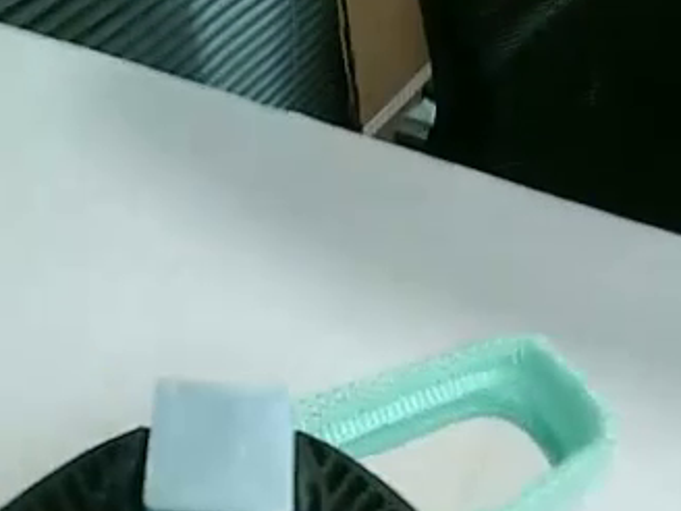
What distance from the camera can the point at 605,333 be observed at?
42.7 cm

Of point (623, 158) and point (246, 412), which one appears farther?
point (623, 158)

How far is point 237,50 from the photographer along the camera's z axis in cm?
114.1

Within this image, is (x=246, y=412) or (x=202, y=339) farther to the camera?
(x=202, y=339)

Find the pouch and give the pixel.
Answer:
(470,399)

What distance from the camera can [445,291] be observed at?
0.446 m

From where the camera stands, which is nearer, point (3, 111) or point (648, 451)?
point (648, 451)

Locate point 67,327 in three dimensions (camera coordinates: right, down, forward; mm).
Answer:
(-130, 34, 436)

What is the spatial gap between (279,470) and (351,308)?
1.048 ft

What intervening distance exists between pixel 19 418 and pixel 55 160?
180 mm

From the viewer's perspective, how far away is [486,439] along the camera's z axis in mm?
390

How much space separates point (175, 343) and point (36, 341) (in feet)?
0.220

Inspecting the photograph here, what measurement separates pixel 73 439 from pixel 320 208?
17.6cm

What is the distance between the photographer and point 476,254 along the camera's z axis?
0.462 m

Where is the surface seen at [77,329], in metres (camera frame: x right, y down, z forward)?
(-0.125, 0.035, 0.435)

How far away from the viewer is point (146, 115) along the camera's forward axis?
55.3cm

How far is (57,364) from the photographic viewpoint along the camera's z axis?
0.420m

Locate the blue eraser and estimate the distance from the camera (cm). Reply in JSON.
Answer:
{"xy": [216, 474], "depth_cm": 12.0}

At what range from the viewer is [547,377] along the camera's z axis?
218 mm
